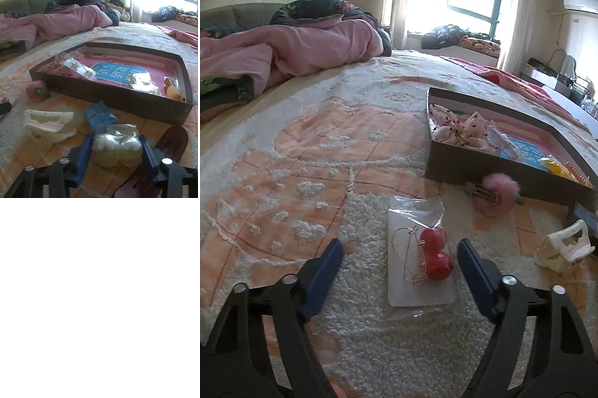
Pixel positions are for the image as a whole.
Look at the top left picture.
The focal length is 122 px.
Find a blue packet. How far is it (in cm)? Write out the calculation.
Position in the image: (100, 116)
Edge pixels: (87, 122), (110, 111)
Span in pixels = sqrt((110 - 87)^2 + (122 - 111)^2) = 25 px
Actual span: about 2.8 cm
Distance from the camera = focal length * actual span / span in pixels = 122 * 2.8 / 25 = 13.7 cm
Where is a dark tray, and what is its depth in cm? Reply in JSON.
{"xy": [117, 98], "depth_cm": 15.6}
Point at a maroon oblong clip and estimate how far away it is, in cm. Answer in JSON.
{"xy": [174, 142], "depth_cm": 11.4}
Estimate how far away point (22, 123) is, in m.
0.14
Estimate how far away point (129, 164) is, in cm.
10.1
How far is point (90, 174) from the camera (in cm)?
10.2
